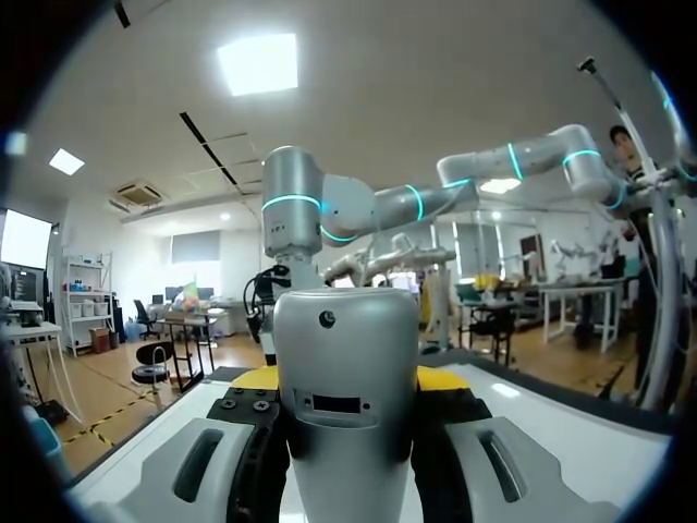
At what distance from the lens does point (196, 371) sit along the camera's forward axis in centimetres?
191.6

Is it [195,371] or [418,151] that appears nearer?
[195,371]

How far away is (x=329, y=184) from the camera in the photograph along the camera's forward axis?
386 millimetres

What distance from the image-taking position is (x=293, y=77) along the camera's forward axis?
133.2cm

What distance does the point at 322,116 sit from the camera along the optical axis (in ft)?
6.38

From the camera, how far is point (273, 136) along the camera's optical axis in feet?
7.13

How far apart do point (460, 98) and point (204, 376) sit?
12.897ft

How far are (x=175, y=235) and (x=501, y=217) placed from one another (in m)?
7.46

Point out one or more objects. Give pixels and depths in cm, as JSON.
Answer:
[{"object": "probe", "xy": [345, 393], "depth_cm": 6.5}]

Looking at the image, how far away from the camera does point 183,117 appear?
4.558 feet

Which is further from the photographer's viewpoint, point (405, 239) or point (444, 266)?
point (444, 266)

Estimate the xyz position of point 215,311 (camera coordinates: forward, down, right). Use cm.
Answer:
(199.7, 41.8, -139.5)

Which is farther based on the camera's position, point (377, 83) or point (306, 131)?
point (306, 131)

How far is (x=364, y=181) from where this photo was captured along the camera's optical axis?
11.723 feet

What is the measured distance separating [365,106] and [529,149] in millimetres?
1954

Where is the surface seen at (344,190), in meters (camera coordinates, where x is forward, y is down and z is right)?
(0.395, -0.142, -0.017)

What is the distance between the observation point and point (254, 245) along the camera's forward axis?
15.129ft

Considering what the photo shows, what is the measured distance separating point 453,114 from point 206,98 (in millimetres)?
2431
